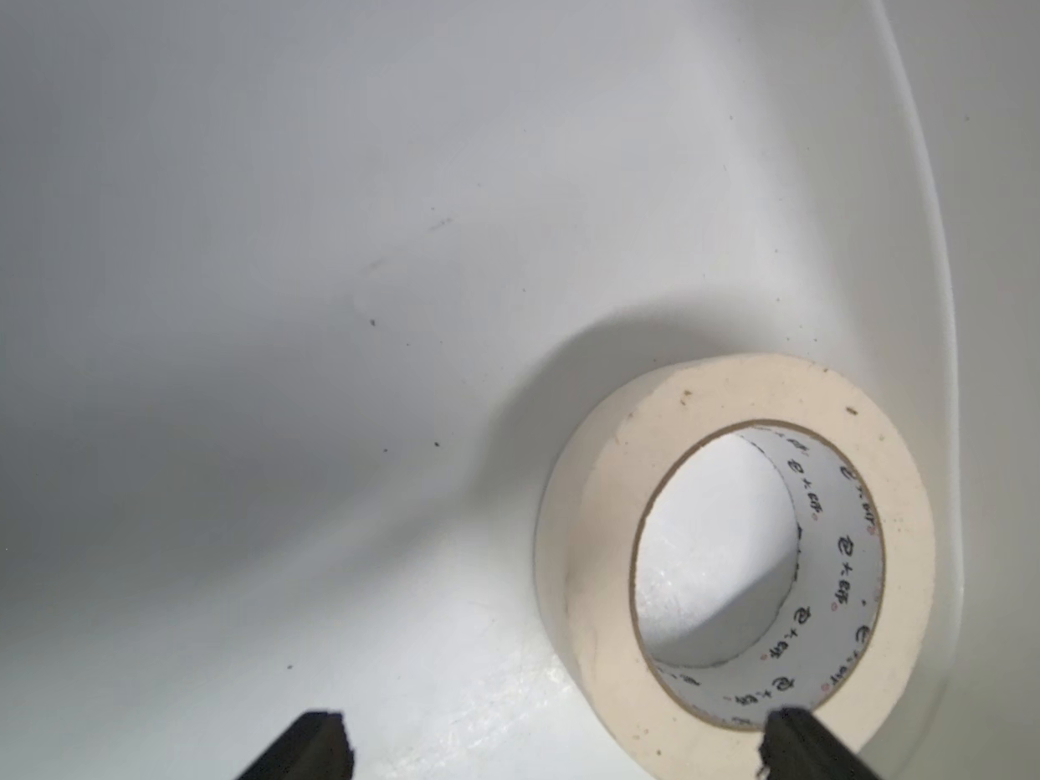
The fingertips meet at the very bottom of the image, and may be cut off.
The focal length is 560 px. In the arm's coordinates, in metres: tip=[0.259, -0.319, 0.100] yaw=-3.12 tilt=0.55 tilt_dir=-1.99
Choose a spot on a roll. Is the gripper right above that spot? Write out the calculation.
Roll: pixel (832, 659)
Where the gripper would land: (492, 612)
Error right in the picture ≈ 0.096 m
Error up in the picture ≈ -0.012 m
Picture right, in the arm's axes = (cos(yaw), sin(yaw)) = (cos(-3.12), sin(-3.12)) = (-1.000, -0.022)
Picture up, in the arm's axes = (-sin(yaw), cos(yaw)) = (0.022, -1.000)
Move = error right × picture right + error up × picture up = 0.096 × (-1.000, -0.022) + (-0.012) × (0.022, -1.000) = (-0.096, 0.010) m
New position = tip + move = (0.259, -0.319) + (-0.096, 0.010) = (0.163, -0.309) m
Length of the move = √((-0.096)² + 0.010²) = 0.097 m
Lined up (within 0.02 m)? 0.097 ≥ 0.02, so no
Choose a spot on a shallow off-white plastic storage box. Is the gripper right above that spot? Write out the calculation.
Shallow off-white plastic storage box: pixel (230, 247)
Where the gripper would land: (492, 612)
Error right in the picture ≈ -0.071 m
Error up in the picture ≈ 0.099 m
Picture right, in the arm's axes = (cos(yaw), sin(yaw)) = (cos(-3.12), sin(-3.12)) = (-1.000, -0.022)
Picture up, in the arm's axes = (-sin(yaw), cos(yaw)) = (0.022, -1.000)
Move = error right × picture right + error up × picture up = -0.071 × (-1.000, -0.022) + 0.099 × (0.022, -1.000) = (0.073, -0.097) m
New position = tip + move = (0.259, -0.319) + (0.073, -0.097) = (0.332, -0.416) m
Length of the move = √(0.073² + (-0.097)²) = 0.121 m
Lined up (within 0.02 m)? 0.121 ≥ 0.02, so no
